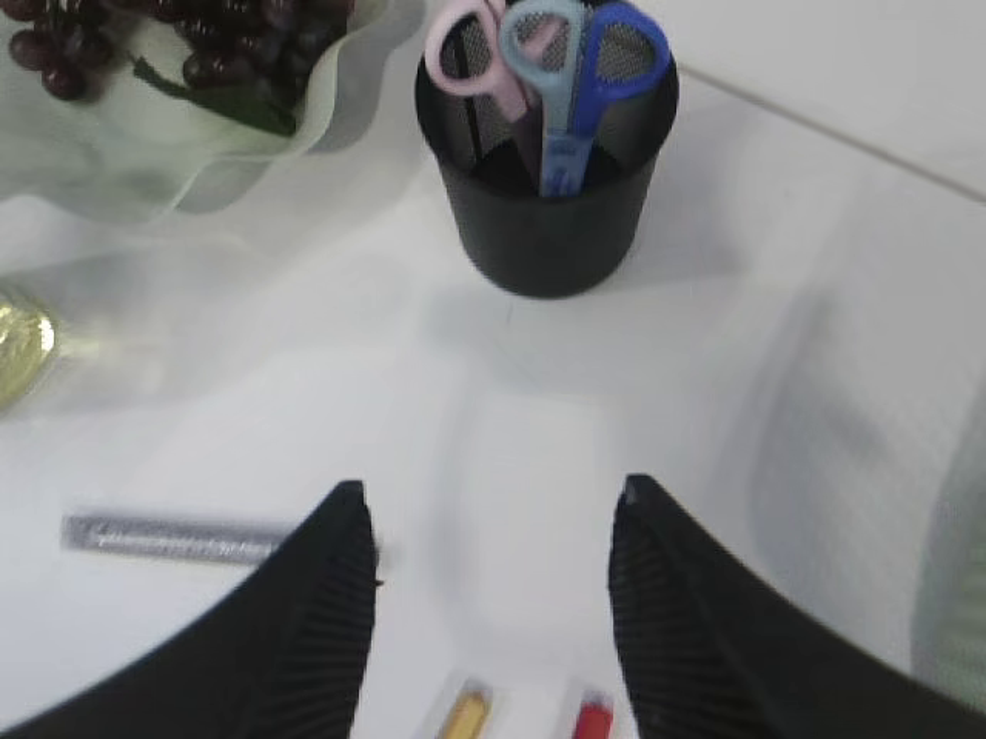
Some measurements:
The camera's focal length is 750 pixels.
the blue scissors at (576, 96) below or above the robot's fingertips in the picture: above
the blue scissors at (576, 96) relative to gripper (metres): 0.031 to the right, 0.044 up and 0.150 forward
